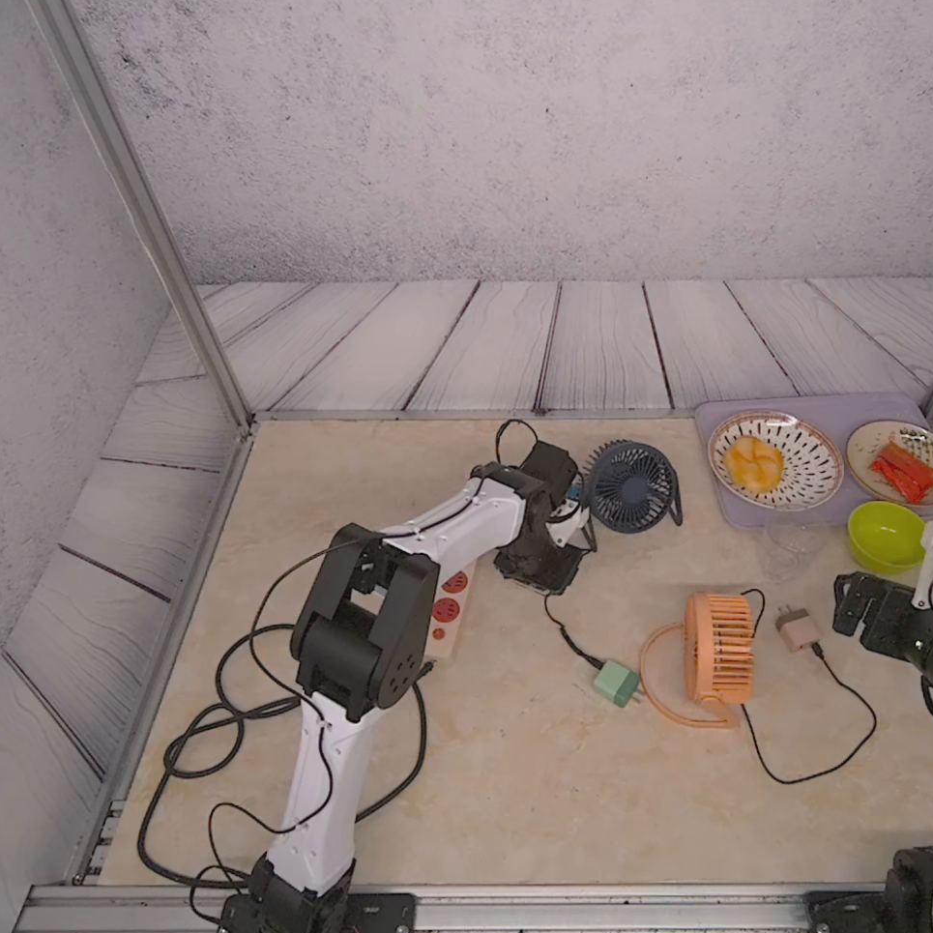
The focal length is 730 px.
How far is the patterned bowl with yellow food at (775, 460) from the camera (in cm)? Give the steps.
Edges: (707, 460), (843, 460)
Actual size ≈ 21.0 cm
Size in pixels = 843 − 707 = 136 px
Depth = focal length × actual size / size in pixels = 730 × 21.0 / 136 = 112.7 cm
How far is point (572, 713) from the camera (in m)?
0.905
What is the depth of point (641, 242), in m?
1.034
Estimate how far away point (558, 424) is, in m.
1.231
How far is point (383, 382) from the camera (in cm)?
123.5
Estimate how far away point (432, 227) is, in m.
1.014
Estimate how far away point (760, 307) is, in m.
1.113
